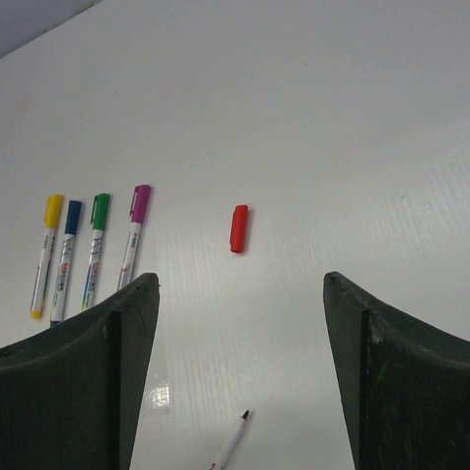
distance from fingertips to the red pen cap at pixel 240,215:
7.6 in
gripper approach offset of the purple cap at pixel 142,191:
8.0 in
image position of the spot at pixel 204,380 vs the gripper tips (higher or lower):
lower
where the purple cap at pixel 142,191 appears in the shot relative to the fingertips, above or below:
above
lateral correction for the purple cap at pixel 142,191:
left
